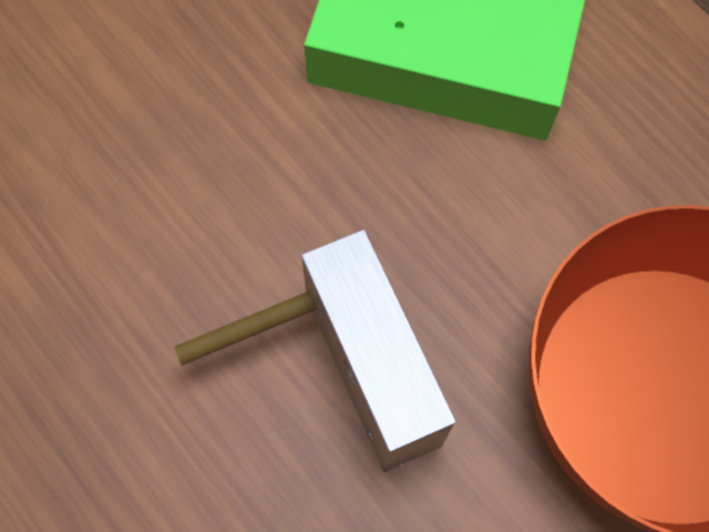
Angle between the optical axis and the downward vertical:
20 deg
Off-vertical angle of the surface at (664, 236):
12 deg
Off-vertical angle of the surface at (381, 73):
0 deg
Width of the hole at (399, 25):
5 mm
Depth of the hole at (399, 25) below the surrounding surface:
5 mm
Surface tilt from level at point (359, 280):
0 deg
